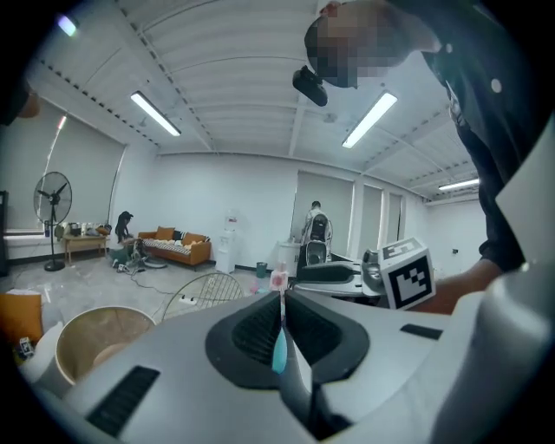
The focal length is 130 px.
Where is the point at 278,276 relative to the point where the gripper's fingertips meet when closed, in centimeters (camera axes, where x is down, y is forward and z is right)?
(11.3, 28.1, -0.8)

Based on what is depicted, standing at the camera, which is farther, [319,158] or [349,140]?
[319,158]

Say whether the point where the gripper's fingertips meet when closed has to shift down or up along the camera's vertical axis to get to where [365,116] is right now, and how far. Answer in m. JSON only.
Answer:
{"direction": "up", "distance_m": 1.352}

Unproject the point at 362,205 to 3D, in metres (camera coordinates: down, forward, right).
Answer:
(-0.462, 3.001, 2.153)

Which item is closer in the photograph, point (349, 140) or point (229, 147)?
point (349, 140)

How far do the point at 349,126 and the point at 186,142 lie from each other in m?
3.65

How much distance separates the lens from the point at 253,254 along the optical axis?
283.6cm

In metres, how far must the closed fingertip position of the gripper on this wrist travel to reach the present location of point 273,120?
2.55

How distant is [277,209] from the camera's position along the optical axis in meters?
2.90

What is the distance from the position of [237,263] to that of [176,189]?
95.17 inches

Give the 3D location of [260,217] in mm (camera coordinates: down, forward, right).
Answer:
(-129, 2870, -402)

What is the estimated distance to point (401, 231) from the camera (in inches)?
121.93

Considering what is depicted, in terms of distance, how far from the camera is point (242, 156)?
9.357 ft

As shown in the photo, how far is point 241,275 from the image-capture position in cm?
250.8

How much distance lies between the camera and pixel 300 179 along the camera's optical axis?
3.01m

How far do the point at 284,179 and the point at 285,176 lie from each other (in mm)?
76

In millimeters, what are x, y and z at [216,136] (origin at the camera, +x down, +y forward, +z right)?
(-1922, 2431, -1382)

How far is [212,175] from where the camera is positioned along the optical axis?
282.3 cm

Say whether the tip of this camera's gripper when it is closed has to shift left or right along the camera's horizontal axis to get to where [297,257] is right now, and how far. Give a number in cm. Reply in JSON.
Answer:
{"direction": "right", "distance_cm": 35.4}

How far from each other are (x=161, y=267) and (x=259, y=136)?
322.2 centimetres

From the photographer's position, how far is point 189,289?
5.140ft

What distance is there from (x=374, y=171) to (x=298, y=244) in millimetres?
2680

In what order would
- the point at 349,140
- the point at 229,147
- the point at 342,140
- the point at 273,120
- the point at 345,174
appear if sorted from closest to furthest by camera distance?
the point at 349,140 → the point at 273,120 → the point at 342,140 → the point at 229,147 → the point at 345,174

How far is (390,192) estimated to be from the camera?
303.5 cm

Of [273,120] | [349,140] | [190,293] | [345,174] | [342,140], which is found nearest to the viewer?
[190,293]

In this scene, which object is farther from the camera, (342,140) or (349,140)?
(342,140)

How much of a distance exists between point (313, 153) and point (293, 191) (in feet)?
3.23
